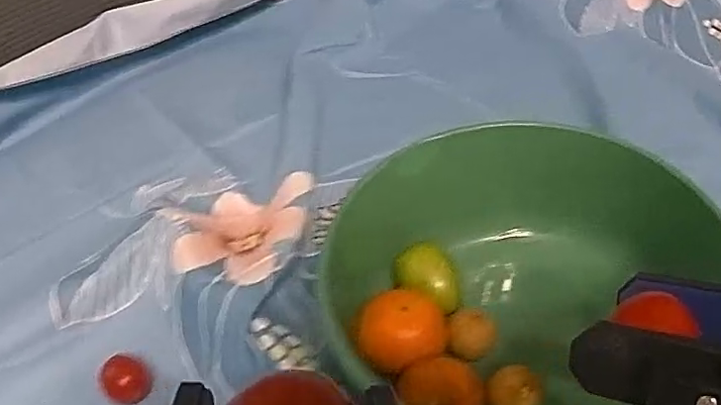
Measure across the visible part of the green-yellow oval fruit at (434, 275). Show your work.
Physical size ≈ 3.9 cm
Opposite edges: (399, 254), (460, 290)
Size in the image = √((460 - 399)² + (290 - 254)²) = 71 px
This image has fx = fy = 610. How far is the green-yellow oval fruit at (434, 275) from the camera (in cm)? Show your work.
Distance = focal length × physical size / size in the image = 610 × 3.9 / 71 = 33.5 cm
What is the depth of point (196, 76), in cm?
55.2
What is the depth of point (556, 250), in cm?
33.9
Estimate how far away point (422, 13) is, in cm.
60.6
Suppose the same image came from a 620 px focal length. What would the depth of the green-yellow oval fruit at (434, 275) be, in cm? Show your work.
Distance = focal length × physical size / size in the image = 620 × 3.9 / 71 = 34.1 cm
